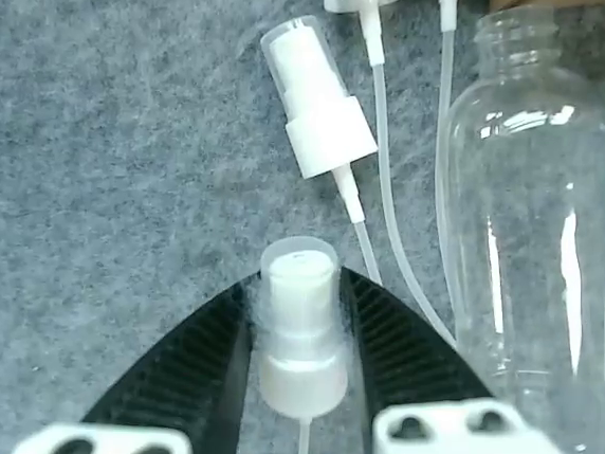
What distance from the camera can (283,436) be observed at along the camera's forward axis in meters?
0.171

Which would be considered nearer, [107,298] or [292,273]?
[292,273]

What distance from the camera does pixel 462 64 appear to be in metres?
0.139

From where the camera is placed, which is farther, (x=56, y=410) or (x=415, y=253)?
(x=56, y=410)

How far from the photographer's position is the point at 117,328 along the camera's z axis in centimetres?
16.6

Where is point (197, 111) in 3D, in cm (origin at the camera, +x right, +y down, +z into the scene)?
(-3.3, -3.6, 14.7)

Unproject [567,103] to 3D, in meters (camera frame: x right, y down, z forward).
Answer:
(0.077, -0.036, 0.140)

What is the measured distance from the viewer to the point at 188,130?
14.8 centimetres

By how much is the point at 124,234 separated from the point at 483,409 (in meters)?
0.121

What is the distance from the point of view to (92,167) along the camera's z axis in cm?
15.3

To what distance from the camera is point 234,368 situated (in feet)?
0.340

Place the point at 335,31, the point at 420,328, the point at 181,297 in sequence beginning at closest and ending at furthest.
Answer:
1. the point at 420,328
2. the point at 335,31
3. the point at 181,297

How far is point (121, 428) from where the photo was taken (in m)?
0.079

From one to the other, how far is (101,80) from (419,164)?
101 millimetres

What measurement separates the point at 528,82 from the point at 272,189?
0.262 feet

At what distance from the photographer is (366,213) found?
0.499ft

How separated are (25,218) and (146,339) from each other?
57 millimetres

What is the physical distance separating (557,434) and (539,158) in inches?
3.70

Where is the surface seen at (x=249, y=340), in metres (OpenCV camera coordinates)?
(-0.014, 0.029, 0.122)

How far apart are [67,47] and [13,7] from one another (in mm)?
20

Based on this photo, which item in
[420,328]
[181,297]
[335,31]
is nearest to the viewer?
[420,328]

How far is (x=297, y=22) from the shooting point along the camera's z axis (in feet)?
0.444
